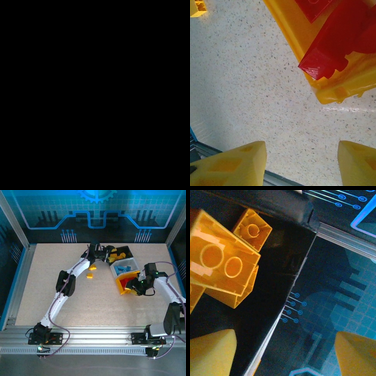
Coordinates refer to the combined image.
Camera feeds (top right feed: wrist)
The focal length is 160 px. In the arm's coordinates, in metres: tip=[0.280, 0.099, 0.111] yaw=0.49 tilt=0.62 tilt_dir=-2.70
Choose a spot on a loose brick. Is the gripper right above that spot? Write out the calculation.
Loose brick: at (195, 3)
Spot straight below the gripper: (357, 87)
Offset right in the picture ≈ -0.271 m
Offset up in the picture ≈ 0.089 m
Picture right, in the arm's axes = (cos(yaw), sin(yaw)) = (cos(0.49), sin(0.49)) = (0.882, 0.471)
Picture up, in the arm's axes = (-sin(yaw), cos(yaw)) = (-0.471, 0.882)
Move = offset right × picture right + offset up × picture up = -0.271 × (0.882, 0.471) + 0.089 × (-0.471, 0.882) = (-0.281, -0.049) m
New position = tip + move = (0.280, 0.099) + (-0.281, -0.049) = (-0.001, 0.050) m
Length of the move = √((-0.281)² + (-0.049)²) = 0.285 m
Lined up (within 0.02 m)? 0.285 ≥ 0.02, so no
